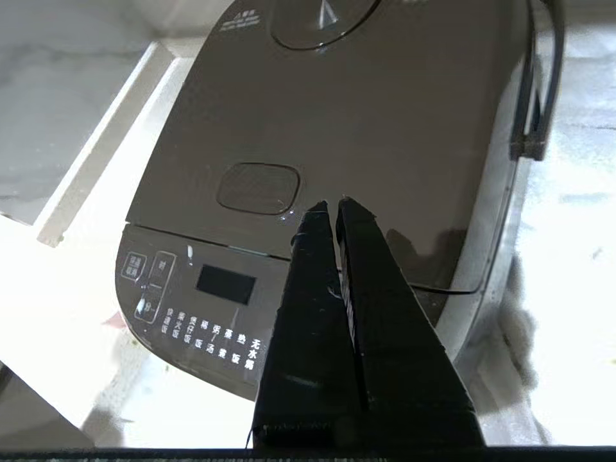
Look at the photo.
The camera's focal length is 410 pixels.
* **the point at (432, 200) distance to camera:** 20.2 cm
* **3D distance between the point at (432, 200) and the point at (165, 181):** 19.2 cm
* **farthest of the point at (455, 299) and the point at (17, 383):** the point at (17, 383)
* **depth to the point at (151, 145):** 68.6 cm
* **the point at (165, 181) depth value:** 29.7 cm
